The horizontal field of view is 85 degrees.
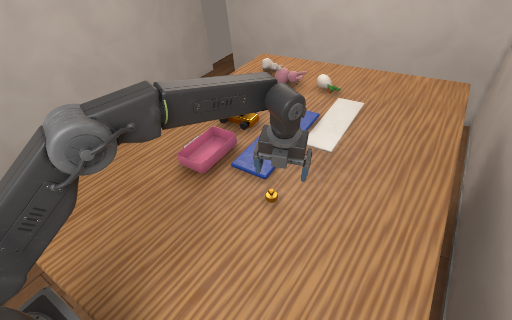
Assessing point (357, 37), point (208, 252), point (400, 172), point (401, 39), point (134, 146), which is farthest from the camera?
point (357, 37)

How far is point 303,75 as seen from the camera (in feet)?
5.38

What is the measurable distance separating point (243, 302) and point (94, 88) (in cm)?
252.4

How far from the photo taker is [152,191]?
1003mm

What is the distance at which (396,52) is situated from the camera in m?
2.32

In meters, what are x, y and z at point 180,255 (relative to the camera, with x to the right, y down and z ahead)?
(-0.215, 0.272, 0.795)

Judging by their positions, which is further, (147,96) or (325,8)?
(325,8)

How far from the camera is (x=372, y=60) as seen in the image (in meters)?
2.46

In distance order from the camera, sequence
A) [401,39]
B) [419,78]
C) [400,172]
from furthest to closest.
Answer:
[401,39], [419,78], [400,172]

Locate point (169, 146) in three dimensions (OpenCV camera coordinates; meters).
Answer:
(-0.374, -0.058, 1.206)

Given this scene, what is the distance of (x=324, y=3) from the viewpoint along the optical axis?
240.3 centimetres

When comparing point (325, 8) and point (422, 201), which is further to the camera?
point (325, 8)

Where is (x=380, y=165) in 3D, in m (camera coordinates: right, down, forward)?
(0.450, 0.020, 1.008)

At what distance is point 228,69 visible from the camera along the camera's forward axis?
3.71 meters

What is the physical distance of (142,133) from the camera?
1.282 feet

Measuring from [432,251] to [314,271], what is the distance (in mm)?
321

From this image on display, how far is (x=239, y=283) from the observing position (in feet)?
2.36

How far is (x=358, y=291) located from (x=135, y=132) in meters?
0.62

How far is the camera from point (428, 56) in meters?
2.21

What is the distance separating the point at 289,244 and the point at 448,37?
217.5 centimetres

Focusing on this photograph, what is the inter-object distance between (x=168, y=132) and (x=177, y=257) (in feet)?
2.19

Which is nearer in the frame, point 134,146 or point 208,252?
point 208,252

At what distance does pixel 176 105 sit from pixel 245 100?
125 mm
